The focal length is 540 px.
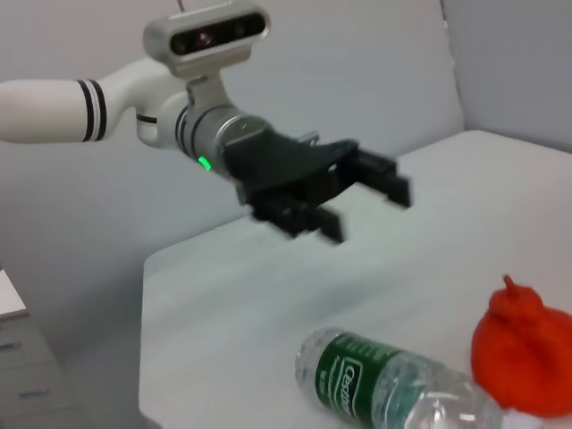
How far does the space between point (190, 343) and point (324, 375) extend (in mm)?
234

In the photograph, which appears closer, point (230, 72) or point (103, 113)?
point (103, 113)

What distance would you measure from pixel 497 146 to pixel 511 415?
58.9 cm

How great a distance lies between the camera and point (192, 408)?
48.1cm

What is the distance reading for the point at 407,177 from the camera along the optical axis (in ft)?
2.705

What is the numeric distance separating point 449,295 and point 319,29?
0.490 meters

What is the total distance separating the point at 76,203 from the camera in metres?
0.812

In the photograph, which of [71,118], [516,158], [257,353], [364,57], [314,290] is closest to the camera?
[71,118]

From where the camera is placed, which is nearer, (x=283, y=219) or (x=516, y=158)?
(x=283, y=219)

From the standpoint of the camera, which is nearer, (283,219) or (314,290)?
(283,219)

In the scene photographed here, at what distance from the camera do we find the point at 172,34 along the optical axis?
0.374 metres

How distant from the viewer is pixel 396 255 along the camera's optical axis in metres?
0.620

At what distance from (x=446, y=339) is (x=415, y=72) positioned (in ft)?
1.846

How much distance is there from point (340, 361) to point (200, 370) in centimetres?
19.5

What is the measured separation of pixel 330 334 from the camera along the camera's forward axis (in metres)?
0.417

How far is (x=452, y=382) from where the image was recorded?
341mm

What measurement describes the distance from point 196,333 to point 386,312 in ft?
0.698

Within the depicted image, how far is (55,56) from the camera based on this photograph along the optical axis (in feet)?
2.434

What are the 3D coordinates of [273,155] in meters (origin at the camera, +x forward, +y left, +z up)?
(0.406, 0.014, 0.046)

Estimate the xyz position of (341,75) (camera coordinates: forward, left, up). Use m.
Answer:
(0.865, -0.079, 0.224)

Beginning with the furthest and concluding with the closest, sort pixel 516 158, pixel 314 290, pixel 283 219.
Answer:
pixel 516 158 > pixel 314 290 > pixel 283 219

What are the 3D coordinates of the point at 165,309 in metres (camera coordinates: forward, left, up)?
(0.674, 0.157, -0.116)

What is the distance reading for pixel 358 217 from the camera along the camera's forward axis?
747mm
